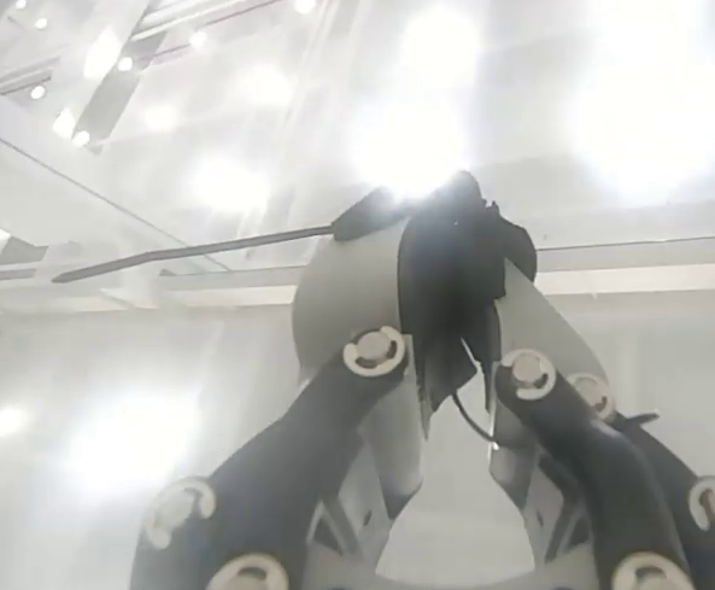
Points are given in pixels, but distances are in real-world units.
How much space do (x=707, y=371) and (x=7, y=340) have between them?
10942 millimetres

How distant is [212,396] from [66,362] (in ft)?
9.082

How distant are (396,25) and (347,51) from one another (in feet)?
3.444

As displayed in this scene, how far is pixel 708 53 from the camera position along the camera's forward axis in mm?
7051

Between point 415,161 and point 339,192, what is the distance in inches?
52.36

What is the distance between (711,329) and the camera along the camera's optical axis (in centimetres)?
597.9

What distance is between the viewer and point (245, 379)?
27.962 feet

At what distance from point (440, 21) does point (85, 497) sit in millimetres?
9477

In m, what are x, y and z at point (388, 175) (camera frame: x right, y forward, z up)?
(0.585, 8.439, 1.961)

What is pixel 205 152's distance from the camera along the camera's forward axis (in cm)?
1034.6

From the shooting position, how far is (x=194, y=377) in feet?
28.895

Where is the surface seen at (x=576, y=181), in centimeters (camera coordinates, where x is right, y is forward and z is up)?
(317.0, 704.2, 164.4)

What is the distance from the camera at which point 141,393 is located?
9.048 meters

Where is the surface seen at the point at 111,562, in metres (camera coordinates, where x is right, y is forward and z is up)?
(-3.035, 8.372, -3.408)

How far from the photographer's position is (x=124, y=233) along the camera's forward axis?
812.8 cm

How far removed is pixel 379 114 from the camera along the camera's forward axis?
357.15 inches

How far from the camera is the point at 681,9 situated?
7.487 meters

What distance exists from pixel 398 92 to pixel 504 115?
206.5 cm
